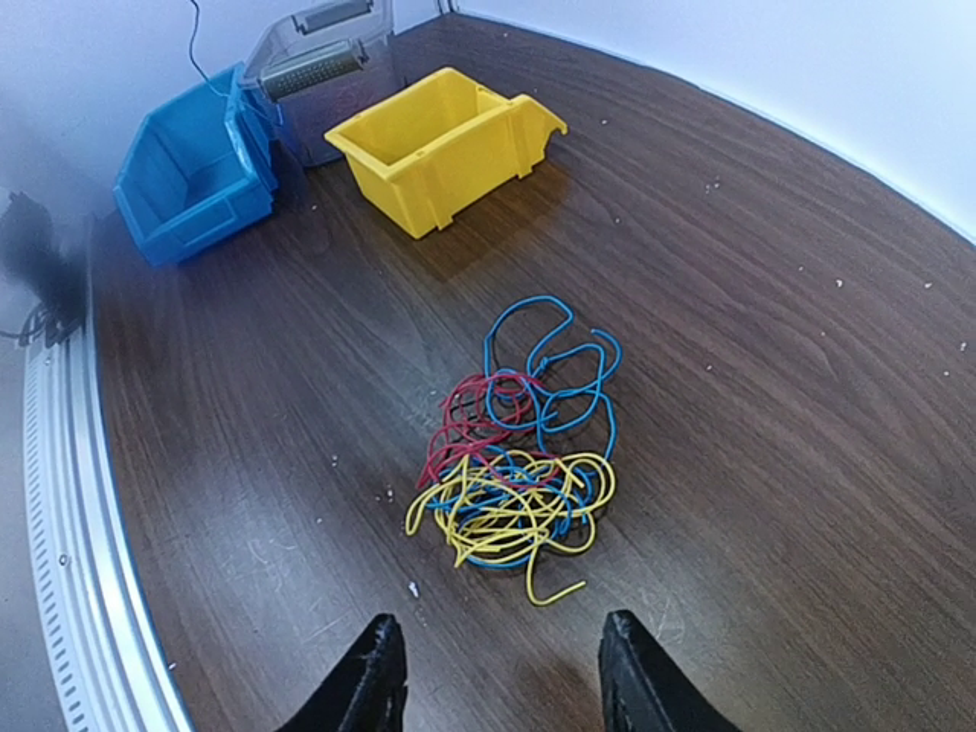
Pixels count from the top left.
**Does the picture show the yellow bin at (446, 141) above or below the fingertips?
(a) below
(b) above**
b

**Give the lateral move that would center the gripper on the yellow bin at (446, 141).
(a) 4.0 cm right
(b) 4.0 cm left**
b

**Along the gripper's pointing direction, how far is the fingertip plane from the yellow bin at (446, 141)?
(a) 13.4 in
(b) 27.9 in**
a

